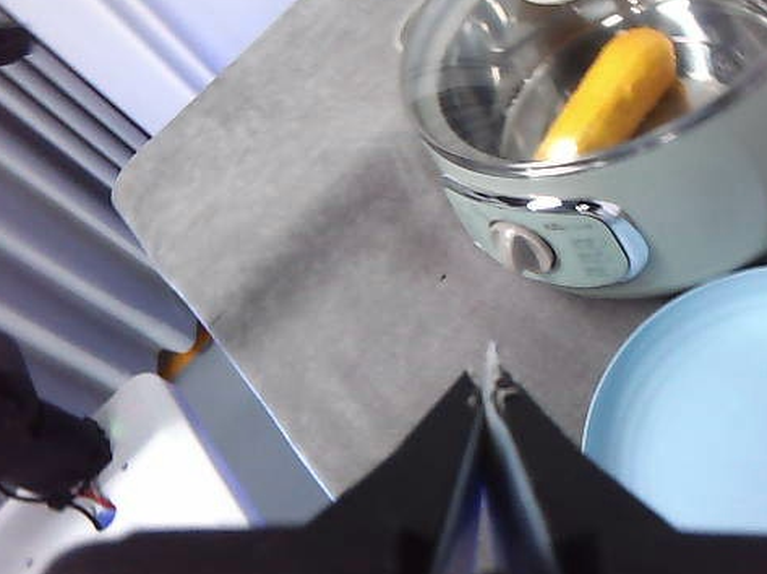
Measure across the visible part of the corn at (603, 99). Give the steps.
True span ≈ 4.4 cm
Opposite edges: (579, 83), (639, 123)
Apparent span = sqrt((639 - 579)^2 + (123 - 83)^2) = 72 px
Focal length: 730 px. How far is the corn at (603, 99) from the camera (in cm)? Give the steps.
Distance from the camera = focal length * true span / apparent span = 730 * 4.4 / 72 = 44.6 cm
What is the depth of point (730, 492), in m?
0.349
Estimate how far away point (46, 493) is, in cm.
52.4
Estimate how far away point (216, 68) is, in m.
1.490
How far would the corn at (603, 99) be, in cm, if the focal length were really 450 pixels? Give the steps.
Distance from the camera = focal length * true span / apparent span = 450 * 4.4 / 72 = 27.5 cm
